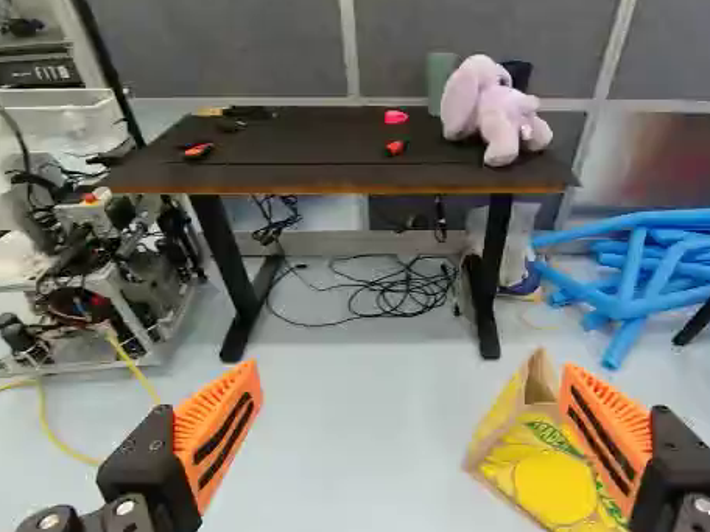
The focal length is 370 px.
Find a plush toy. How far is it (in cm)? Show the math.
Location: (481, 101)
Endpoints: (448, 77), (522, 147)
Span in the image = √((522 - 448)² + (147 - 77)²) = 102 px
Physical span ≈ 26.1 cm
Depth = focal length · physical span / span in the image = 370 · 26.1 / 102 = 94.7 cm
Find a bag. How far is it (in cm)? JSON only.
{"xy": [523, 455], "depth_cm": 89.6}
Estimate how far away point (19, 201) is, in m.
0.939
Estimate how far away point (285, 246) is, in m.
1.735
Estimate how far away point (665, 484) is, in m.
0.110
